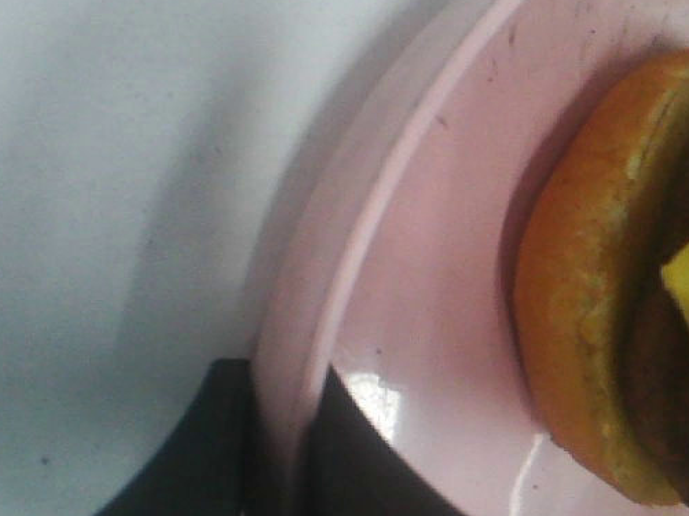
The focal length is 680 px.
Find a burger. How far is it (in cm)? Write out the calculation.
Pixel: (597, 284)
Opposite edges: (609, 92), (609, 483)
Span in the image = 483 − 92 = 391 px
Real span ≈ 7.9 cm
Depth = focal length × real span / span in the image = 680 × 7.9 / 391 = 13.7 cm
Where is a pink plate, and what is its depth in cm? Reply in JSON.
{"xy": [432, 325], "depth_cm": 13.7}
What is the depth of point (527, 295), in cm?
14.4
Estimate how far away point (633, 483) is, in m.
0.14
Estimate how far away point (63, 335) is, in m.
0.11
